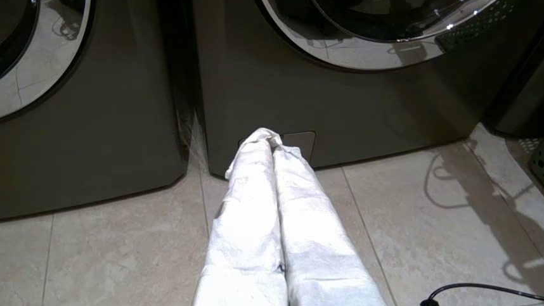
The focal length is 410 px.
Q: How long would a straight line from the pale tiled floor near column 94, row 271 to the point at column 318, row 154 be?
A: around 22.3 inches
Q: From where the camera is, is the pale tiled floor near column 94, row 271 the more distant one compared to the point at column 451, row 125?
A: no
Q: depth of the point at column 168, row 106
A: around 32.0 inches
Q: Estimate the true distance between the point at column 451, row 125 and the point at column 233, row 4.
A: around 26.1 inches
